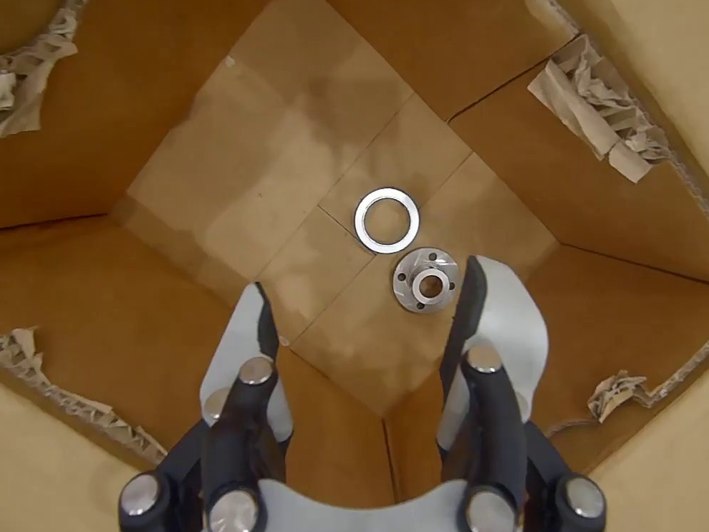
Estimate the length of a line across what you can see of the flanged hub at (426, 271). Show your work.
Real size ≈ 5.5 cm
Opposite edges: (416, 313), (433, 248)
Apparent size = √((433 - 416)² + (313 - 248)²) = 67 px
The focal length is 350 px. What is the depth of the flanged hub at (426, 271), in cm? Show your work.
Distance = focal length · real size / apparent size = 350 · 5.5 / 67 = 28.7 cm
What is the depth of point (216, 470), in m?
0.065
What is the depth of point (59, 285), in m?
0.176
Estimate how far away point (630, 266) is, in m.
0.210
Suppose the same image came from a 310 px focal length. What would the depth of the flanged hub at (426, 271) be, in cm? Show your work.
Distance = focal length · real size / apparent size = 310 · 5.5 / 67 = 25.4 cm
